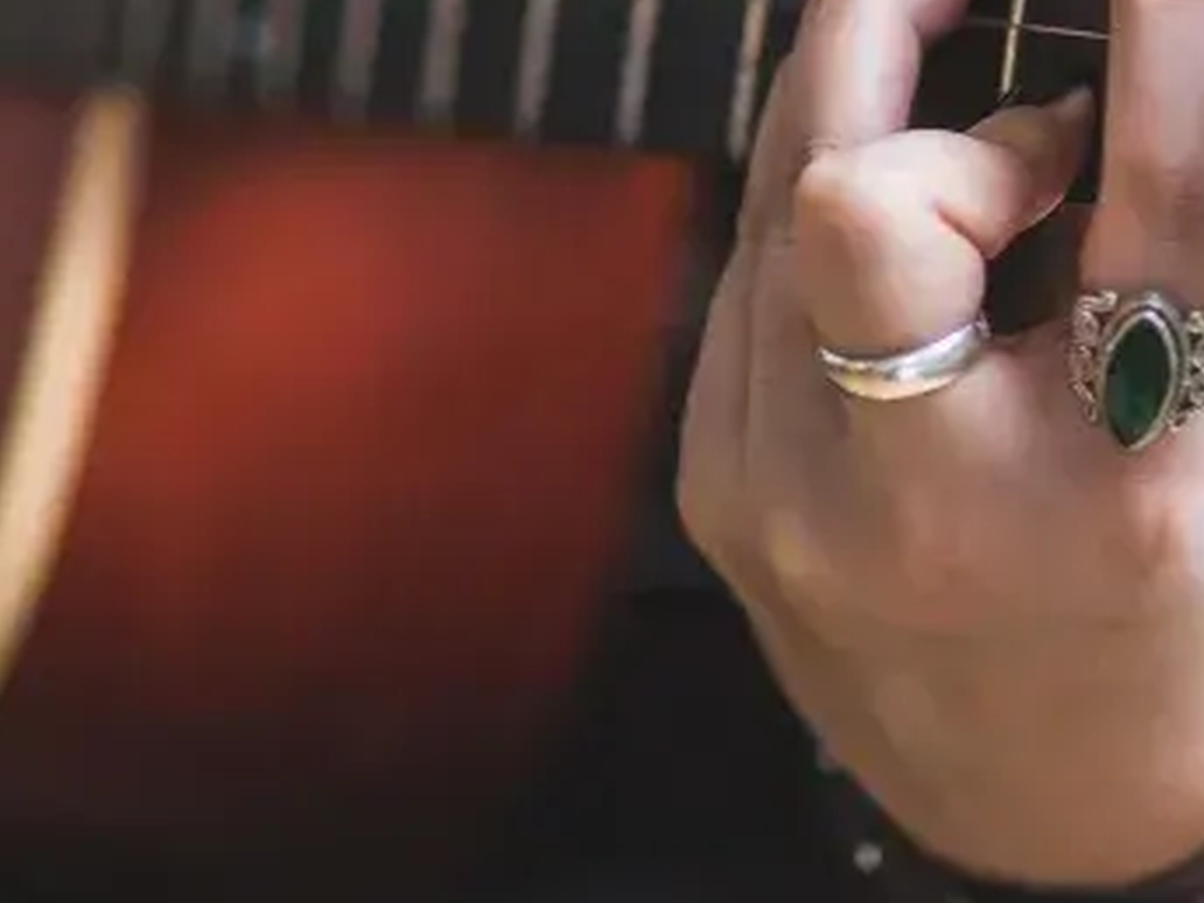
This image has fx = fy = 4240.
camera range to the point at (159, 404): 26 in
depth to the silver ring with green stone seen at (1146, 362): 18 in
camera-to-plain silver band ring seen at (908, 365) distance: 19 in
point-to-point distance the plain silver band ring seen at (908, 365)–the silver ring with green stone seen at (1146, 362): 1 in
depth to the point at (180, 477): 26 in
